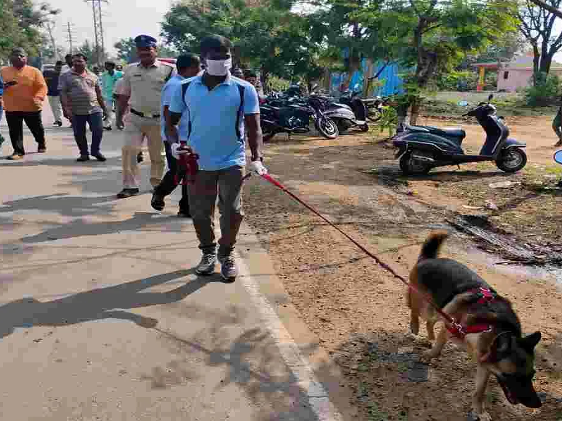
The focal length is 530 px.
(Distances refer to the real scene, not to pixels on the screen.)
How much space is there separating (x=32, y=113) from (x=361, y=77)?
15182 millimetres

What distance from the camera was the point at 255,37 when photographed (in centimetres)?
2172

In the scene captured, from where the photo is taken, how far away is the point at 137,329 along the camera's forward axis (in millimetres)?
3425

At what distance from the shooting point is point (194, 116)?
3.95 metres

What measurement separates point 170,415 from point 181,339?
0.75m

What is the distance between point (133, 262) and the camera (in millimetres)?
4548

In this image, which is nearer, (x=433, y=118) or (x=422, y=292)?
(x=422, y=292)

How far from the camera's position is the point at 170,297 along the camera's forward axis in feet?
12.9

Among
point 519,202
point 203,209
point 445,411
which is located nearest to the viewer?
point 445,411

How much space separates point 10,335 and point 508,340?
9.33 ft

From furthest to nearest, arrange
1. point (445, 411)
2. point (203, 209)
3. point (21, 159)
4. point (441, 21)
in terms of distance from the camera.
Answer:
point (441, 21) > point (21, 159) > point (203, 209) > point (445, 411)

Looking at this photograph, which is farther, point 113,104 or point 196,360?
point 113,104

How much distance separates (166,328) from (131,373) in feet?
1.78

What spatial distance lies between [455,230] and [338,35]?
13.3 metres

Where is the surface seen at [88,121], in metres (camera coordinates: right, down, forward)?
(-3.15, -1.46, 8.55)

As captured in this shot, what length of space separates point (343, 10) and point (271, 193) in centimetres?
1145

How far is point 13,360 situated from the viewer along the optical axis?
2.98 metres

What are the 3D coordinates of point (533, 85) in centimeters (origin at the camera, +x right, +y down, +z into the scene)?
(1410, -699, 2971)

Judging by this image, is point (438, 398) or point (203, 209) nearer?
point (438, 398)

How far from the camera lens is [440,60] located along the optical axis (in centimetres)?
1192

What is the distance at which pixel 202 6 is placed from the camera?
117 ft

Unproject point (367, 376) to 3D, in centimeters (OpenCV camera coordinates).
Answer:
(50, 96, 305)

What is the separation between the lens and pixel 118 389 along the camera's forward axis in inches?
110
